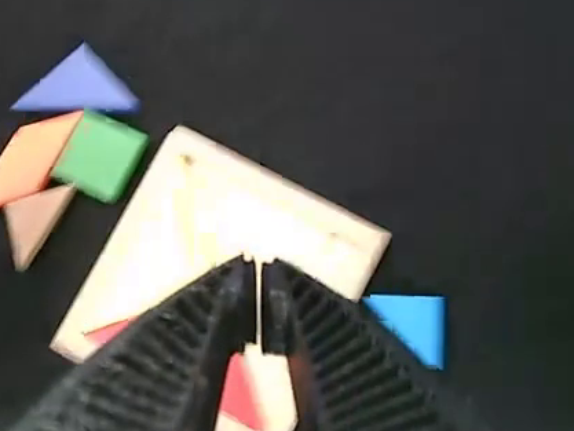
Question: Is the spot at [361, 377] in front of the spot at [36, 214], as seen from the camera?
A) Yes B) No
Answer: A)

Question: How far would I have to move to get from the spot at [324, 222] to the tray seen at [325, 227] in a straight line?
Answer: 0.003 metres

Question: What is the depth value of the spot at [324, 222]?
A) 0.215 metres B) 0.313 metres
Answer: B)

